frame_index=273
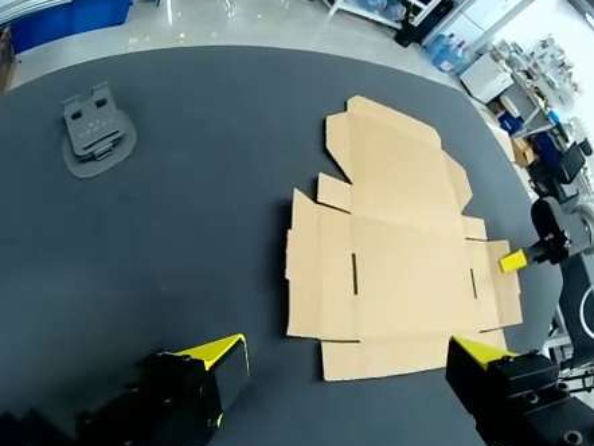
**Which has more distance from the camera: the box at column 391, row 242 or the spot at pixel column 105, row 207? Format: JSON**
{"result": "box at column 391, row 242"}

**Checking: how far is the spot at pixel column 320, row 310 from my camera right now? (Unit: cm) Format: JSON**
{"result_cm": 24.7}

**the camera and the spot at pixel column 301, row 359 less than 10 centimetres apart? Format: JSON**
{"result": false}

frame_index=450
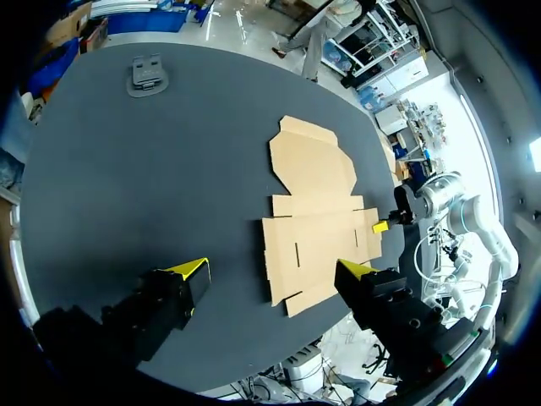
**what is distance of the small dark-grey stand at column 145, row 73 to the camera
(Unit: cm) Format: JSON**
{"result_cm": 19.4}

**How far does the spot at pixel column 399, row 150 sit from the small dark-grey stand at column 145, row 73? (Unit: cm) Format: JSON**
{"result_cm": 424.4}

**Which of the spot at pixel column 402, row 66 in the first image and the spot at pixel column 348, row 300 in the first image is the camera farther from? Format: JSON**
{"result": "spot at pixel column 402, row 66 in the first image"}

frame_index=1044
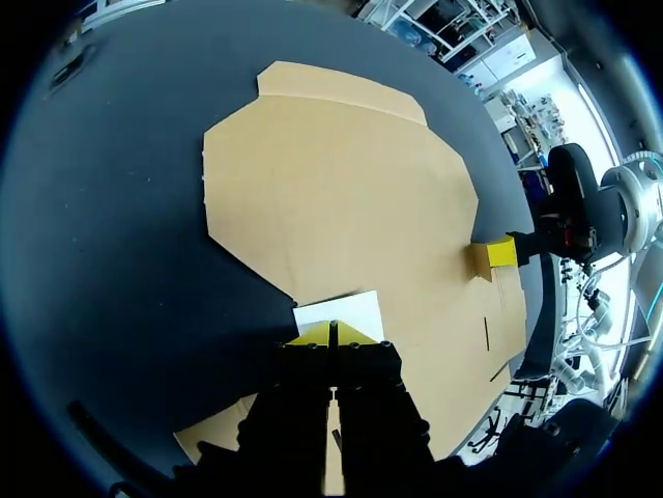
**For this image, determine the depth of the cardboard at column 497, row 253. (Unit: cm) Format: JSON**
{"result_cm": 15.2}

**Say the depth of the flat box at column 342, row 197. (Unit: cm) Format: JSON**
{"result_cm": 13.0}

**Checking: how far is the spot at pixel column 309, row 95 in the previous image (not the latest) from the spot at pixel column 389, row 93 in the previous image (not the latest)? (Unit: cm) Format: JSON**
{"result_cm": 411.7}

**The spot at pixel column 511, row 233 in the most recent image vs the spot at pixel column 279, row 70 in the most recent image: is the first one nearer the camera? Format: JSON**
{"result": false}

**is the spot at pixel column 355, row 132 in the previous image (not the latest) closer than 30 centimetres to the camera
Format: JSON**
{"result": false}

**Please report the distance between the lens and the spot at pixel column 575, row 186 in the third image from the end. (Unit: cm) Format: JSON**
{"result_cm": 235.0}

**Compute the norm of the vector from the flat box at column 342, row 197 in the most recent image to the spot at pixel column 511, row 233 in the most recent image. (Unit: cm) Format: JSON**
{"result_cm": 16.2}

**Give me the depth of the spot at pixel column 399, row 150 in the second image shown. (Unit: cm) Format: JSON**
{"result_cm": 308.1}

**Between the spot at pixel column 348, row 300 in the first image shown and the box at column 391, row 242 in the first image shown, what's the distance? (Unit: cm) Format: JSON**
{"result_cm": 9.6}

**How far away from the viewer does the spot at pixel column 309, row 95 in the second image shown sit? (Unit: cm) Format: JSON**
{"result_cm": 46.2}

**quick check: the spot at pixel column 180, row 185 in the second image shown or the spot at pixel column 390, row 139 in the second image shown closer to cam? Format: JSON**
{"result": "spot at pixel column 180, row 185 in the second image shown"}

